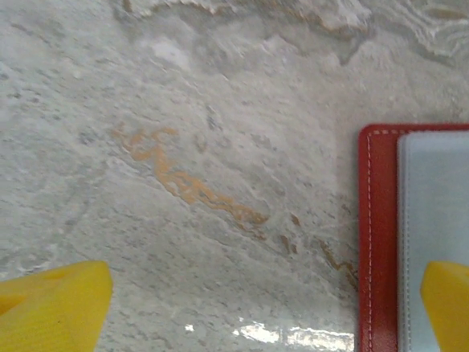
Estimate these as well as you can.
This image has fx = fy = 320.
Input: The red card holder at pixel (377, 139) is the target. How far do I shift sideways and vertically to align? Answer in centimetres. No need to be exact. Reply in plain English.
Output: To face the red card holder head-on, the hand should translate 4 centimeters to the right and 3 centimeters up.
